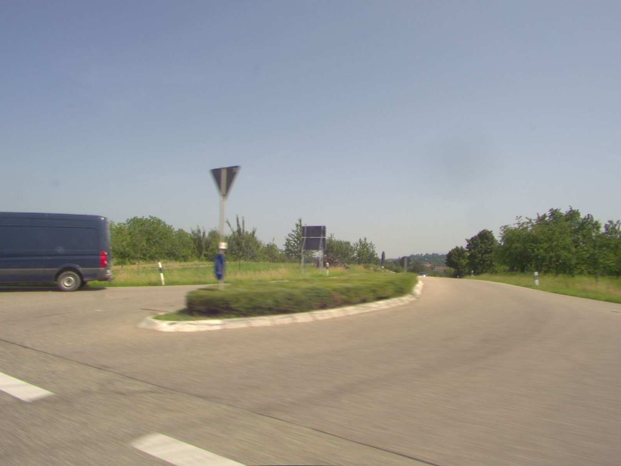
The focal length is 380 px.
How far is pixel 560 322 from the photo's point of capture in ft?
28.5

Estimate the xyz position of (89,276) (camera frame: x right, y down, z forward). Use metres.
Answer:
(-7.74, 1.47, 12.91)

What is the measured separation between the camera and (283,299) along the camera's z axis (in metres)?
8.09

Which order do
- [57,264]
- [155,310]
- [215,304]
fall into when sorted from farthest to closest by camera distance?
1. [57,264]
2. [155,310]
3. [215,304]

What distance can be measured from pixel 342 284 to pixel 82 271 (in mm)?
10592

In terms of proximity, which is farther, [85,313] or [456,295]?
[456,295]

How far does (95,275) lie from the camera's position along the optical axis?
511 inches

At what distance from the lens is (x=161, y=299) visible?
10303 mm

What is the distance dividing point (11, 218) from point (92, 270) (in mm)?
2956

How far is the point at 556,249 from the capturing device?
43400mm

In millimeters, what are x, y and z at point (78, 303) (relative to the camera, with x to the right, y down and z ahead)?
(-5763, 1685, 9124)

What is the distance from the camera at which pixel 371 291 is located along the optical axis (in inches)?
396

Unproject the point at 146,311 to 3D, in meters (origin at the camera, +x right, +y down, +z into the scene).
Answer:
(-3.68, 1.70, 8.34)

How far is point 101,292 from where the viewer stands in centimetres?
1153

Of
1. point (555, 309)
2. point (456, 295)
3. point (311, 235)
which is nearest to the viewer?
point (555, 309)

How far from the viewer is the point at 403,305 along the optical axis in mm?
10703

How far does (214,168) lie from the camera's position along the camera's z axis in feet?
28.2

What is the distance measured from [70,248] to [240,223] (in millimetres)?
21470

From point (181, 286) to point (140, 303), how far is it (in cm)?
479

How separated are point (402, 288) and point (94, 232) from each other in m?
10.6

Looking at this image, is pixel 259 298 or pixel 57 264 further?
pixel 57 264

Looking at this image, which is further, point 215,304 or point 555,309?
point 555,309

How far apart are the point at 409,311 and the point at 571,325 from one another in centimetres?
333
